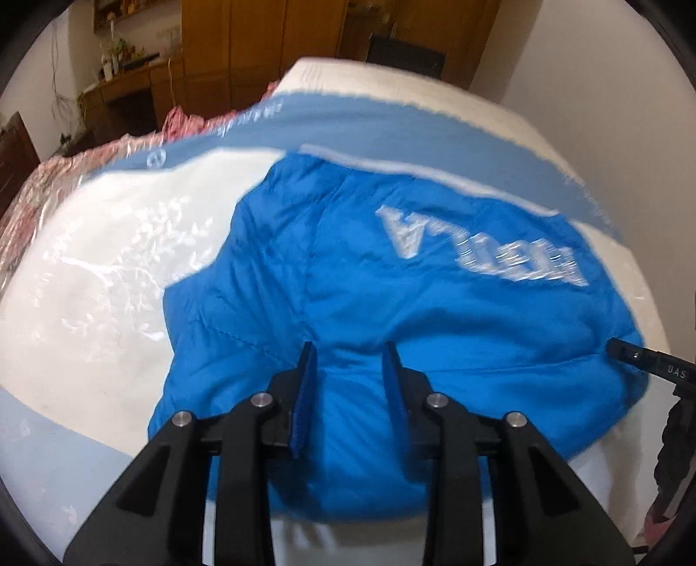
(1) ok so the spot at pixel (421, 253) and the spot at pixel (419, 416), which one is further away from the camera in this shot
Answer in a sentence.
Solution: Of the spot at pixel (421, 253) and the spot at pixel (419, 416), the camera is farther from the spot at pixel (421, 253).
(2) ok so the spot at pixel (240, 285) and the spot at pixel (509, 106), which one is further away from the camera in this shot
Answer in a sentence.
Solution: Of the spot at pixel (240, 285) and the spot at pixel (509, 106), the camera is farther from the spot at pixel (509, 106).
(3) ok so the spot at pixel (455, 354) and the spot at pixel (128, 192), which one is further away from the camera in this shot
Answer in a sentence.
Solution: Of the spot at pixel (455, 354) and the spot at pixel (128, 192), the camera is farther from the spot at pixel (128, 192).
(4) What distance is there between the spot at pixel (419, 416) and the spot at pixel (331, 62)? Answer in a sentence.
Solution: Taking depth into account, the spot at pixel (419, 416) and the spot at pixel (331, 62) are 104.2 centimeters apart.
